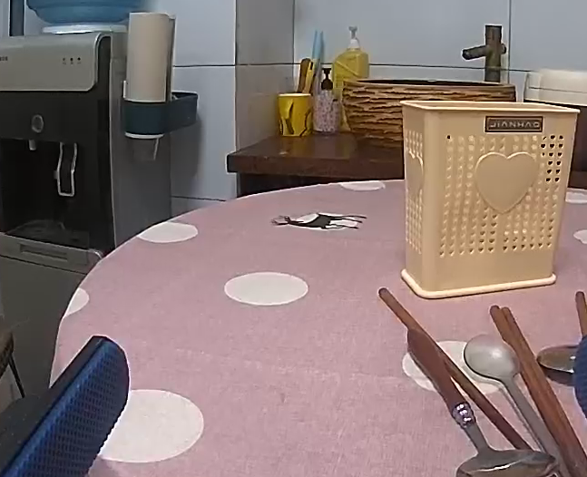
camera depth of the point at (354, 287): 47 cm.
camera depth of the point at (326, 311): 43 cm.
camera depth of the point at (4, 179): 105 cm.
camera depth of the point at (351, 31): 139 cm.
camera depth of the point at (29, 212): 110 cm.
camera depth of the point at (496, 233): 43 cm.
